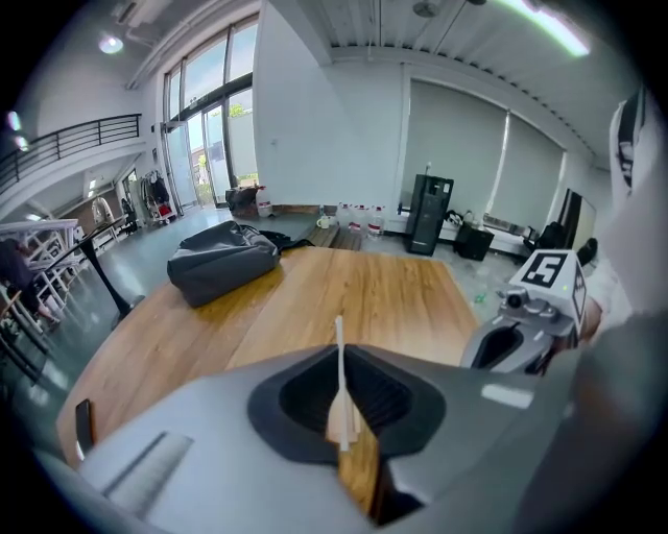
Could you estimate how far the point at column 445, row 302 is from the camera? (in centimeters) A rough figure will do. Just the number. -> 37
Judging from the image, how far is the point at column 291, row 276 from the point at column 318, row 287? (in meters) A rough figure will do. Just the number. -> 0.10
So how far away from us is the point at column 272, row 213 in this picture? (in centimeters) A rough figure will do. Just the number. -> 261
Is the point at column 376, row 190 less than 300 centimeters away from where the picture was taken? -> yes
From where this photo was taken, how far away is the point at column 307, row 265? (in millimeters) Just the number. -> 507
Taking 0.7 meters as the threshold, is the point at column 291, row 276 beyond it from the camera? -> no
